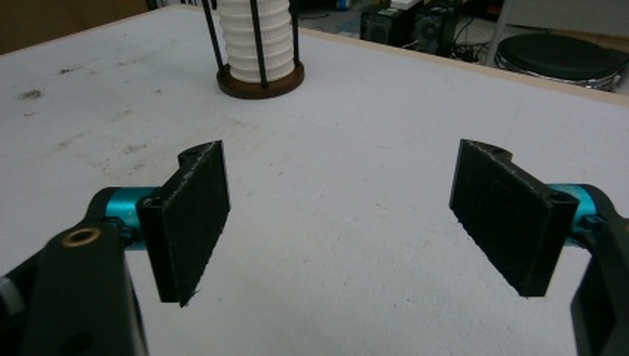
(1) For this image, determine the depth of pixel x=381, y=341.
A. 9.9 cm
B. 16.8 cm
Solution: B
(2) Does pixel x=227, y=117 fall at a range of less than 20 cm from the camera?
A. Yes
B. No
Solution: B
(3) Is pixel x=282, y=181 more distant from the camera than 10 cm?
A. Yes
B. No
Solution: A
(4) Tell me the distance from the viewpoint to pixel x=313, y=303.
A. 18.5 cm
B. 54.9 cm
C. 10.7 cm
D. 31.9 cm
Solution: A
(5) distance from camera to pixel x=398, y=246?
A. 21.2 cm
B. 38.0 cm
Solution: A
